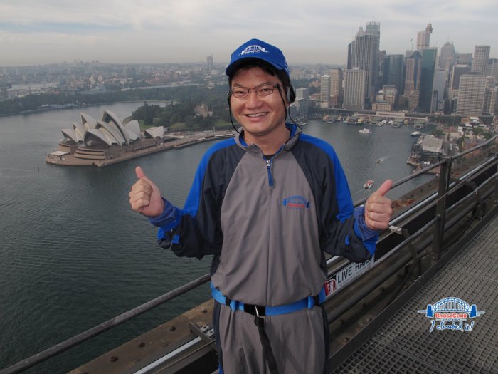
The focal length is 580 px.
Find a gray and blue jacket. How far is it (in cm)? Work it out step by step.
Pixel: (269, 220)
Opposite edges: (151, 222), (363, 216)
Size in the image = √((363 - 151)² + (222 - 216)²) = 212 px
True size ≈ 58.4 cm
Depth = focal length × true size / size in the image = 580 × 58.4 / 212 = 159.8 cm
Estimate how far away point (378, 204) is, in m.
1.513
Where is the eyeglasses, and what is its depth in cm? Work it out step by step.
Pixel: (257, 89)
Opposite edges: (230, 92), (279, 86)
Size in the image = √((279 - 230)² + (92 - 86)²) = 49 px
True size ≈ 14.0 cm
Depth = focal length × true size / size in the image = 580 × 14.0 / 49 = 165.7 cm
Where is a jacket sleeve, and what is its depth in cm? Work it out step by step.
Pixel: (337, 206)
Opposite edges: (310, 137), (357, 261)
Size in the image = √((357 - 310)² + (261 - 137)²) = 133 px
True size ≈ 36.8 cm
Depth = focal length × true size / size in the image = 580 × 36.8 / 133 = 160.5 cm
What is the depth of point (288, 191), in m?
1.584
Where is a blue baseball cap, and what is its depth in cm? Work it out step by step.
Pixel: (257, 54)
Opposite edges: (231, 55), (284, 57)
Size in the image = √((284 - 231)² + (57 - 55)²) = 53 px
True size ≈ 14.3 cm
Depth = focal length × true size / size in the image = 580 × 14.3 / 53 = 156.5 cm
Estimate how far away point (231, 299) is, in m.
1.606
